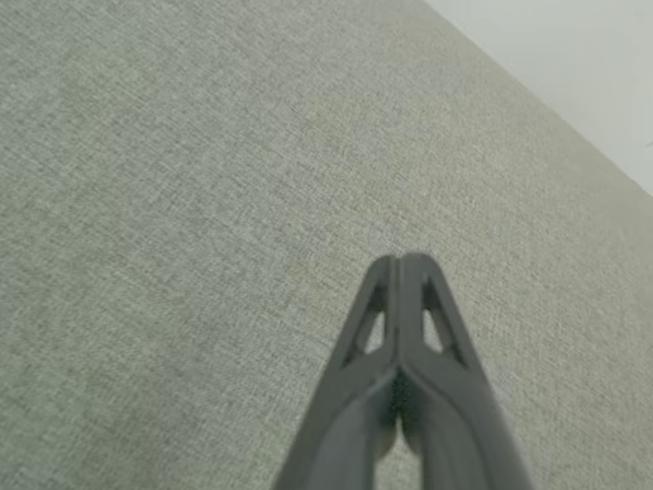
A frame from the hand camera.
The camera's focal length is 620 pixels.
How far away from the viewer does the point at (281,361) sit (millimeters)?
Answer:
I'd say 172 mm.
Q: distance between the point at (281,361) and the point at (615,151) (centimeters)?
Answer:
They're about 54.1 cm apart.
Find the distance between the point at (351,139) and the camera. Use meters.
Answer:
I'd say 0.237 m.
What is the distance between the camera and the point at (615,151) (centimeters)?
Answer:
Maybe 60.1 cm.
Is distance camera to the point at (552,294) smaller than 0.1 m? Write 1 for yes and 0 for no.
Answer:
0
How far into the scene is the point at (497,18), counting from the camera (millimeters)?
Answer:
The point at (497,18) sits about 551 mm away.
